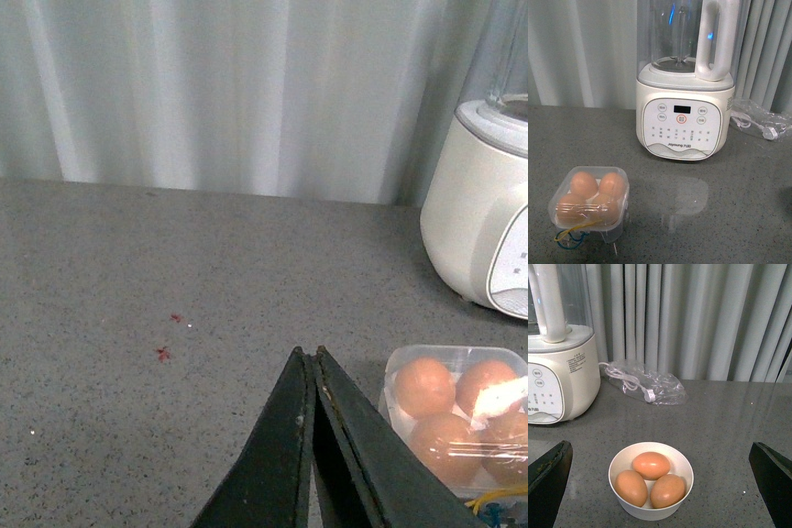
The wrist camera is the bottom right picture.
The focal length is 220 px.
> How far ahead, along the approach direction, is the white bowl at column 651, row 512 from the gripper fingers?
3.3 inches.
